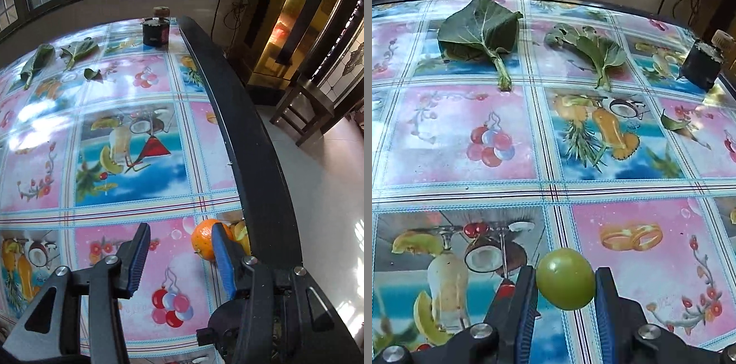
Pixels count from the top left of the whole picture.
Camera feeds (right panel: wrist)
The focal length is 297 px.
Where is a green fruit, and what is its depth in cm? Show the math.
Position in the image: (565, 279)
Edges: (551, 250), (579, 309)
Size in the image = sqrt((579 - 551)**2 + (309 - 250)**2) = 65 px
Actual size ~ 2.6 cm
Distance = focal length * actual size / size in the image = 297 * 2.6 / 65 = 11.9 cm
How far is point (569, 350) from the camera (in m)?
0.167
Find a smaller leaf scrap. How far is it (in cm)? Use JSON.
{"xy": [679, 126], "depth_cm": 31.9}
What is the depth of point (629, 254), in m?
0.215
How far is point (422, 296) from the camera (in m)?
0.164
